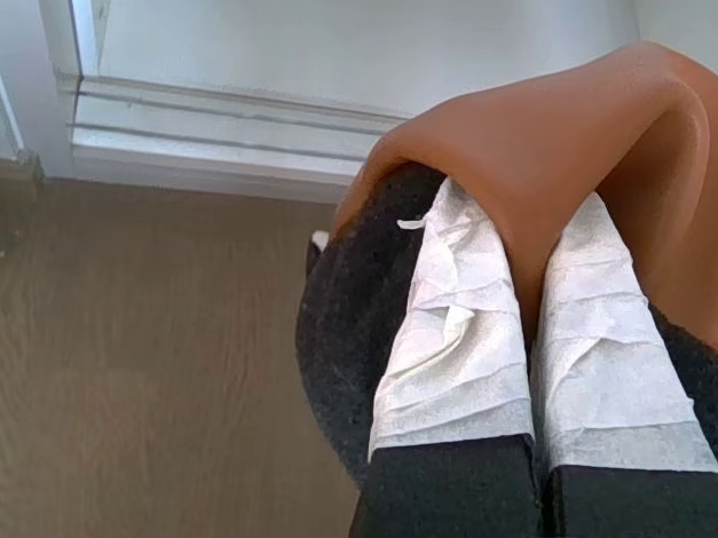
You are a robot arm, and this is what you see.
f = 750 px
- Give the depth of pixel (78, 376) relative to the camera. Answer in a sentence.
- It's 83.7 centimeters away.
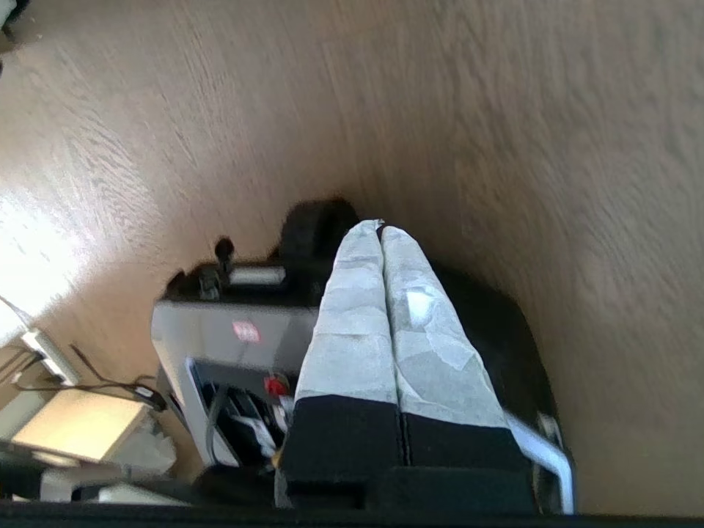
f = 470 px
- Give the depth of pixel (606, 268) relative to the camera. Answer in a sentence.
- It's 57.7 centimeters away.
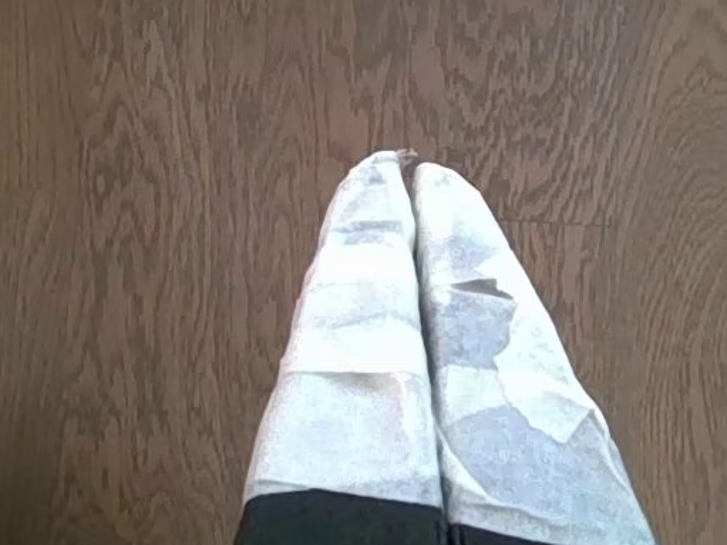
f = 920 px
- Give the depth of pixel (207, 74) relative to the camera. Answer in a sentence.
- It's 64.5 centimeters away.
